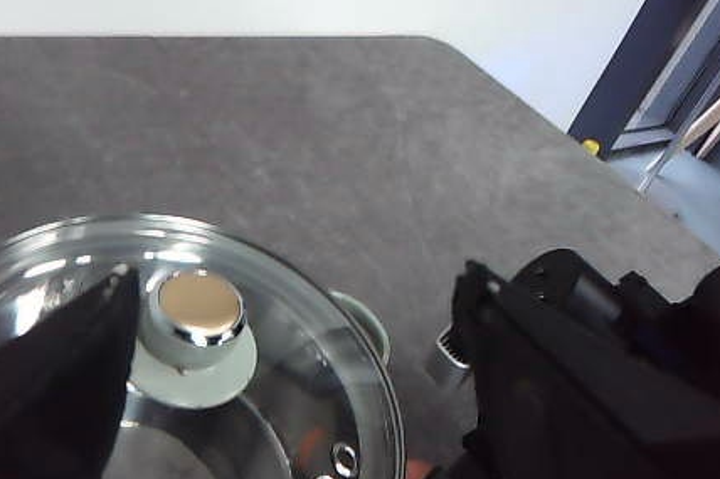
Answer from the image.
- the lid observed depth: 47.1 cm
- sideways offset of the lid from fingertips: Left: 2.5 cm
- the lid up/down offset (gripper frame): Down: 26.2 cm
